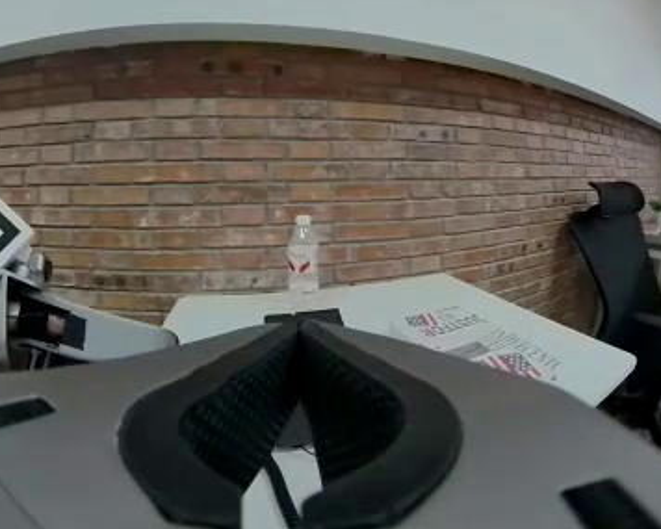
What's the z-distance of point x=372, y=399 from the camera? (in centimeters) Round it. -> 8
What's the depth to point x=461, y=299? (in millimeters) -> 730
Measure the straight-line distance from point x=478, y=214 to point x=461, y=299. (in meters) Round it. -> 0.37
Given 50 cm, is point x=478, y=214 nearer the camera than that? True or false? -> false
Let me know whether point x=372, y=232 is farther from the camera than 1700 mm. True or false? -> false
